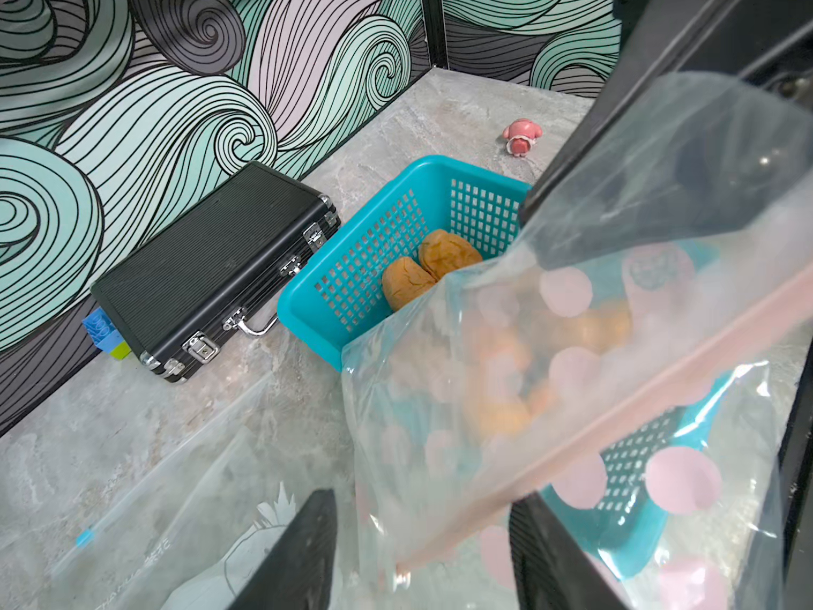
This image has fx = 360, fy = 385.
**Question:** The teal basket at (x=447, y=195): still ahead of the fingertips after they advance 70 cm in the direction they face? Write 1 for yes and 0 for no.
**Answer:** 0

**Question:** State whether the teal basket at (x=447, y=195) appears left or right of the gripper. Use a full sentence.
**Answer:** To center on the teal basket at (x=447, y=195), the arm must translate right.

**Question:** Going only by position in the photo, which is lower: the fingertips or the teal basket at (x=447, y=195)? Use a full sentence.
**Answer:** The fingertips are lower in the photo.

